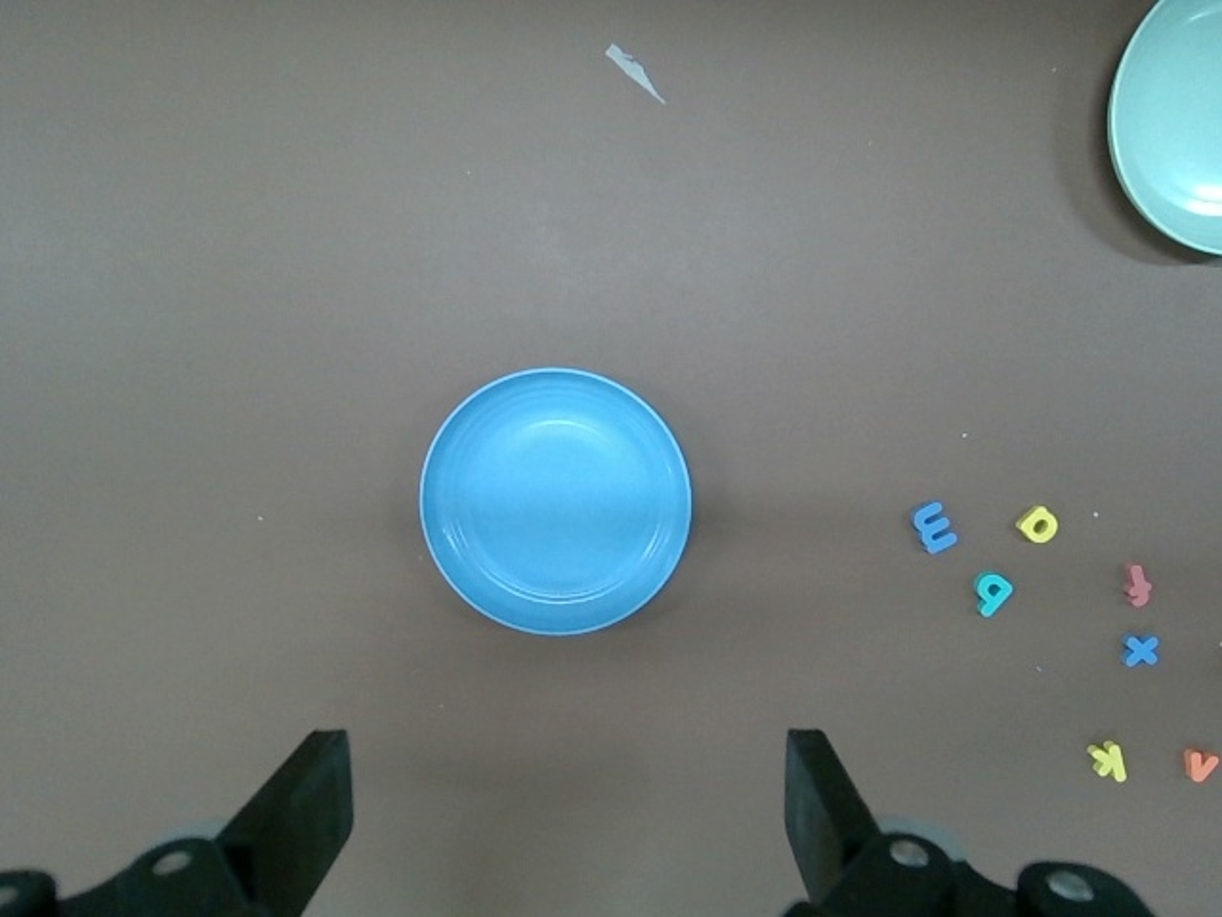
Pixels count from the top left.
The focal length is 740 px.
How broad is the blue plate (cm)?
around 20.0 centimetres

Guess how far the blue plate is from the lens. Report lengths in cm.
around 55.9 centimetres

